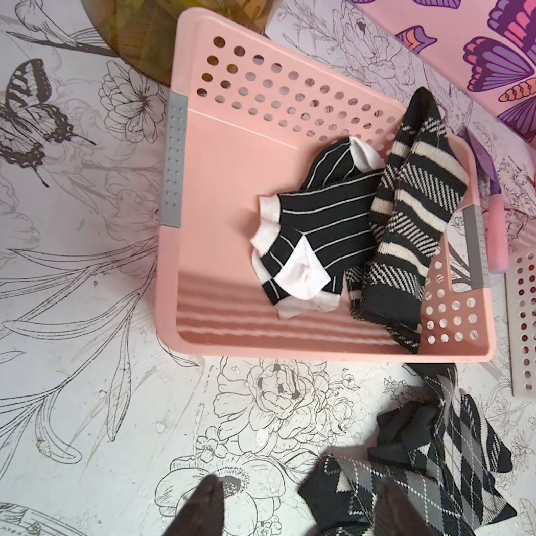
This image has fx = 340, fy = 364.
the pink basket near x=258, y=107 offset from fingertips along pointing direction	27 centimeters
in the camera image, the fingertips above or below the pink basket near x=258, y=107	below
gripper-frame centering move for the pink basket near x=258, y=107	4 centimeters to the left, 9 centimeters up
